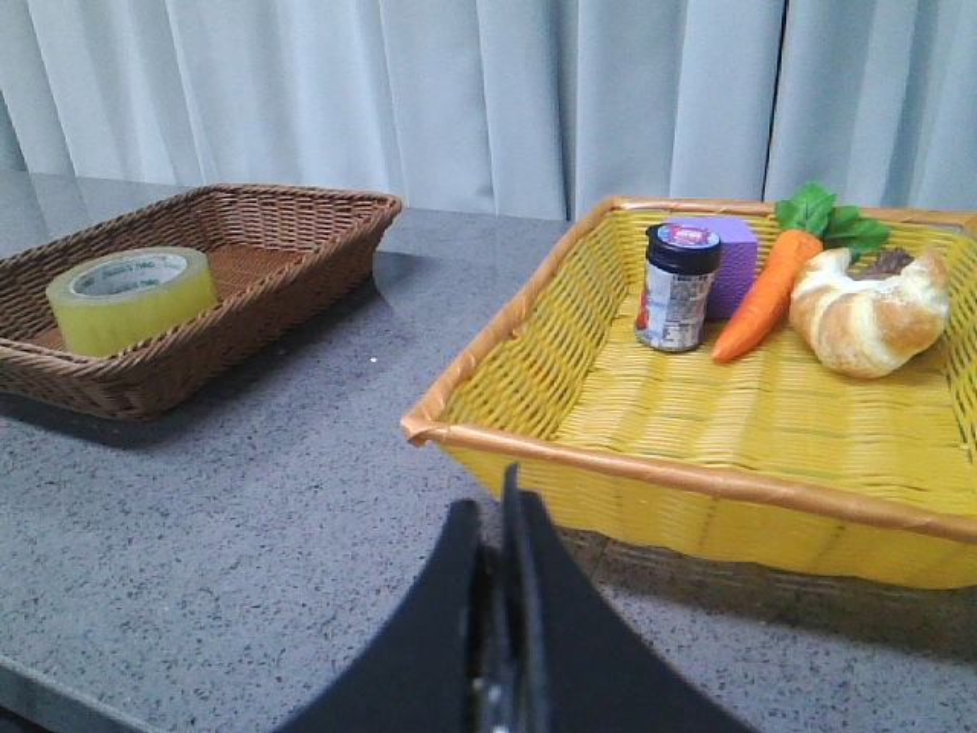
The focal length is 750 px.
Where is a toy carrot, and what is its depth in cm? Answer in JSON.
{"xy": [815, 225], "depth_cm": 56.9}
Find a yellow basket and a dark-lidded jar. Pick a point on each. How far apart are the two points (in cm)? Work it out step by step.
Yellow basket: pixel (779, 461), depth ≈ 40.7 cm
Dark-lidded jar: pixel (683, 252), depth ≈ 48.2 cm
Offset in the image plane ≈ 12.6 cm
Depth offset = 48.2 - 40.7 = 7.5 cm
Straight-line distance = √(offset in the image plane² + depth offset²) = √(12.6² + 7.5²) = 14.7 cm
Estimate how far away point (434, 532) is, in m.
0.386
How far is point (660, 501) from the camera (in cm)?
30.5
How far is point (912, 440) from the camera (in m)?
0.418
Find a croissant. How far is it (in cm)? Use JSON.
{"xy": [863, 327], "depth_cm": 45.5}
